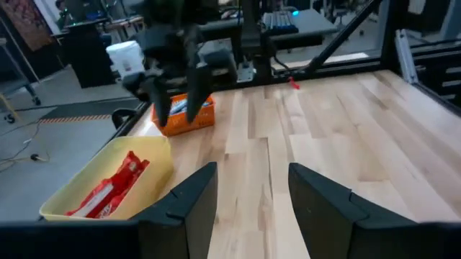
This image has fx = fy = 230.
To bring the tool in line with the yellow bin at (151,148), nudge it left.
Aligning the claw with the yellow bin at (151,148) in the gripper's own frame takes 16.7 centimeters to the left and 12.8 centimeters down.
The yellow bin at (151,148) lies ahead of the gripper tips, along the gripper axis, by 31.5 centimeters.
